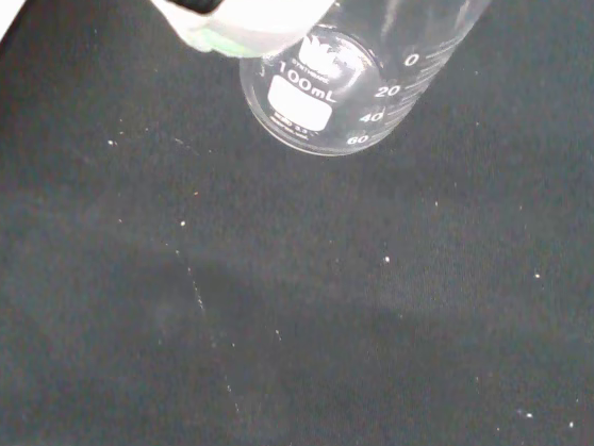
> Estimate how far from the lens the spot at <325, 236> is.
24.7 centimetres
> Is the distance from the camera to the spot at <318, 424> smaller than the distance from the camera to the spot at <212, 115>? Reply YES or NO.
YES
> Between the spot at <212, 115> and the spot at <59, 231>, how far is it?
7.6 centimetres
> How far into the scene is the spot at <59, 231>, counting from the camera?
23.2 centimetres
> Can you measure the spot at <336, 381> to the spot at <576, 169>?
14.4 centimetres
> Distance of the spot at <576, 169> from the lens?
28.1 centimetres
